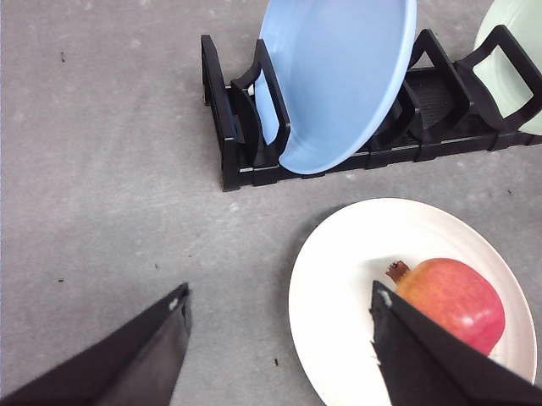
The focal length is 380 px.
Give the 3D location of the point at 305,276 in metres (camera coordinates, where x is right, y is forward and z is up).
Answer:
(0.019, 0.320, -0.061)

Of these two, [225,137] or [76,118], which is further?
[76,118]

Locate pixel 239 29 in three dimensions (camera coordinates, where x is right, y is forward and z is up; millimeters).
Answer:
(-53, 480, 215)

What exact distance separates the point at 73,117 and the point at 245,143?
0.173 meters

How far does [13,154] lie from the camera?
0.356 metres

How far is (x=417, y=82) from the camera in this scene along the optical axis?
445 mm

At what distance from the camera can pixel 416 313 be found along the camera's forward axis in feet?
0.342

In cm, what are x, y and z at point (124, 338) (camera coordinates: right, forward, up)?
(-3.6, 8.9, -3.1)

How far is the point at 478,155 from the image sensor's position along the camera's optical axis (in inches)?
17.05

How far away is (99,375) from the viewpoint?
7.5 centimetres

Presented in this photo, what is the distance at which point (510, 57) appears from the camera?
0.413 meters

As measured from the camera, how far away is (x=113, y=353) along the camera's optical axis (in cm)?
8.3

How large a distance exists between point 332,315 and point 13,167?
0.313 m

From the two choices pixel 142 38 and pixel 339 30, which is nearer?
pixel 339 30

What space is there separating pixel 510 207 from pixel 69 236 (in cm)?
42.5

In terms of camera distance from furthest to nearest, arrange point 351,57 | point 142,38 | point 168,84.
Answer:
point 142,38, point 168,84, point 351,57

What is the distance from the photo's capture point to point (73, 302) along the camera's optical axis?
0.302 m

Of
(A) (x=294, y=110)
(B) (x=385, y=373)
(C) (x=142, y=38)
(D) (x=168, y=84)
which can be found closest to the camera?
(B) (x=385, y=373)

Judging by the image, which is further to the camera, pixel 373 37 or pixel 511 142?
pixel 511 142

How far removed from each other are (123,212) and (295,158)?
0.162 meters

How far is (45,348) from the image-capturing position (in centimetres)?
28.4

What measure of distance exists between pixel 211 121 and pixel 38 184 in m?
0.170

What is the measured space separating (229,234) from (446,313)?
0.611 feet
